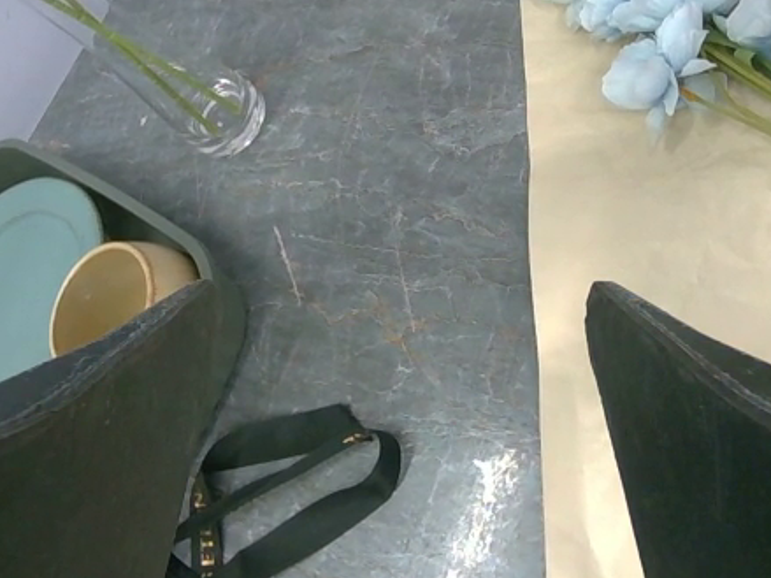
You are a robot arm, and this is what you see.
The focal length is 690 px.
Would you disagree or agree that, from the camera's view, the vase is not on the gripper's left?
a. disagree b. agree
a.
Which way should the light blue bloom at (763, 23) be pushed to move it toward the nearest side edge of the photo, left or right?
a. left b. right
b.
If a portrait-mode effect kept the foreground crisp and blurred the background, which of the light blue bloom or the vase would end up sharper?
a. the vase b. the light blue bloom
b.
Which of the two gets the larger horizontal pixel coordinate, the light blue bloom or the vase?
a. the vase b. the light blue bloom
b.
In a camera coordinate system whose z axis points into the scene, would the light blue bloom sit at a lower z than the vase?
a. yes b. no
a.
